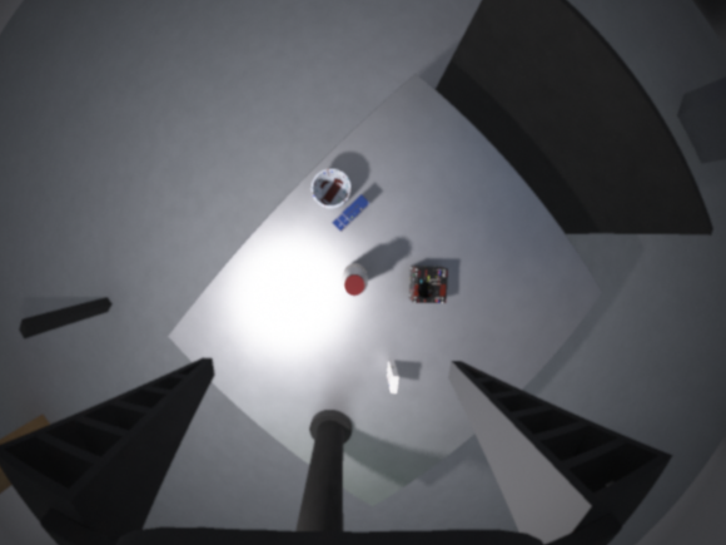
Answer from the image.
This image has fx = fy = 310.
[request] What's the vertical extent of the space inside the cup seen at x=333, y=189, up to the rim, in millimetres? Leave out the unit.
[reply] 68
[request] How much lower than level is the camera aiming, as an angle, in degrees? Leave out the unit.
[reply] 84
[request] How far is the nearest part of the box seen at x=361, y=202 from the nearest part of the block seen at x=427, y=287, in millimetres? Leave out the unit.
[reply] 134
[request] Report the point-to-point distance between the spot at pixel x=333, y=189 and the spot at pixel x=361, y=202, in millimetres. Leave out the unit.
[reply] 76
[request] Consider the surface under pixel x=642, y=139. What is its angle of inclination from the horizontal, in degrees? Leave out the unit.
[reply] 90
